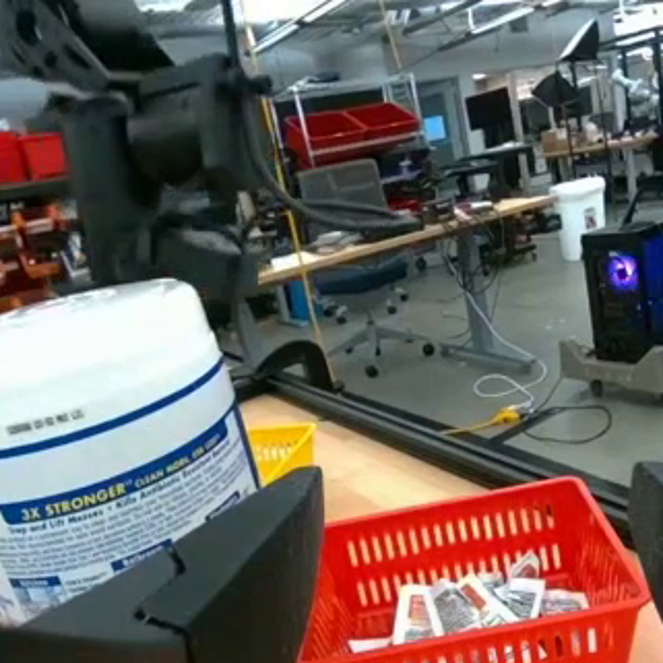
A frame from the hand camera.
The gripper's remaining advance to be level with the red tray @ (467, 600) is 178 millimetres.
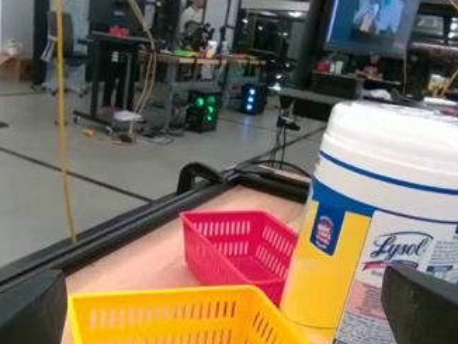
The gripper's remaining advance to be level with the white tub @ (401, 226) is 133 millimetres.
